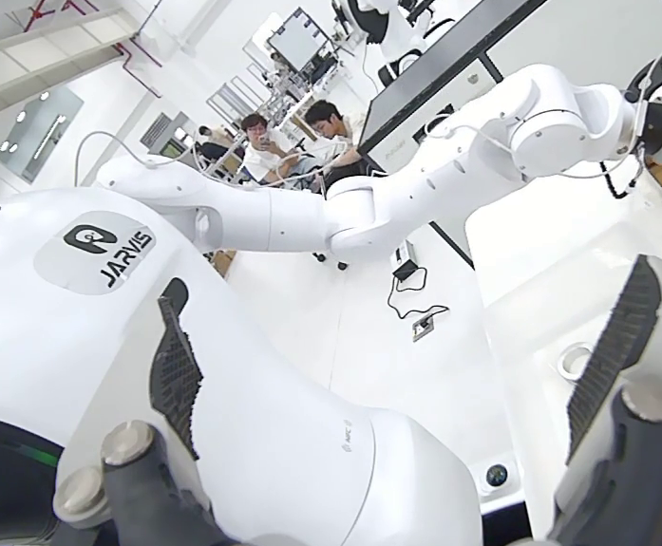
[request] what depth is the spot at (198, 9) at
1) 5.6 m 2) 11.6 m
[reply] 1
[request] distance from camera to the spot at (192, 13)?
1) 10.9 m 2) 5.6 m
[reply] 2
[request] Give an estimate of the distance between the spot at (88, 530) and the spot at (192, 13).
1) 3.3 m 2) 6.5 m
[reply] 2
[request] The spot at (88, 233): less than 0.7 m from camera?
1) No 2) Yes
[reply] 2
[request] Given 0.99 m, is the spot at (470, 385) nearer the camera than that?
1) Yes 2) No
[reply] 2
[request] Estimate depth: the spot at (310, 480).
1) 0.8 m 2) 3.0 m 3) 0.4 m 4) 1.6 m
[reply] 3
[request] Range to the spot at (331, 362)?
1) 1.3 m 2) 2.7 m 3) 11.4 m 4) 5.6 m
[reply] 2
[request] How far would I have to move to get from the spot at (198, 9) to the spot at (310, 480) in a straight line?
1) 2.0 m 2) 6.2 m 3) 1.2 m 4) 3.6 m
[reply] 2
